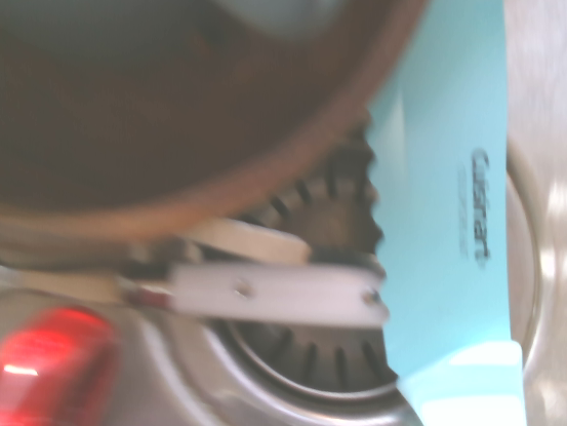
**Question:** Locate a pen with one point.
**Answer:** I don't see any pen in this image.

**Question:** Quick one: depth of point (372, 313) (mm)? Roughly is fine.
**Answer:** about 166mm

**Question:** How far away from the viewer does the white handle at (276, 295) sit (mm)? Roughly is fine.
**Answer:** about 169mm

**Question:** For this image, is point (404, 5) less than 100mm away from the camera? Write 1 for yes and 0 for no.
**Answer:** 0

